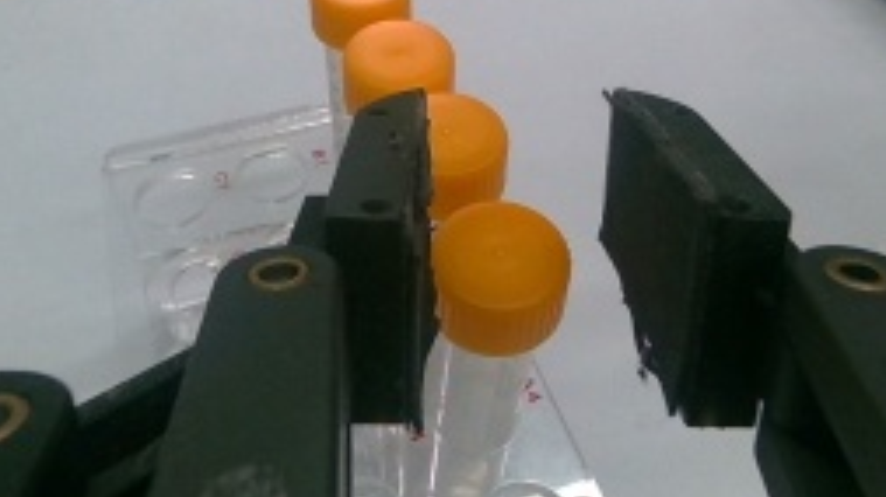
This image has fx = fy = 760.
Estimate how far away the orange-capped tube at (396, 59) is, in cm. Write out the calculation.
Real size ≈ 2.0 cm
Edges: (345, 71), (451, 47)
Apparent size = √((451 − 345)² + (71 − 47)²) = 109 px
Depth = focal length × real size ÷ apparent size = 760 × 2.0 ÷ 109 = 13.9 cm
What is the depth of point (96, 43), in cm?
32.4
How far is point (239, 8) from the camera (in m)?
0.343
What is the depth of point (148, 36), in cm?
32.8
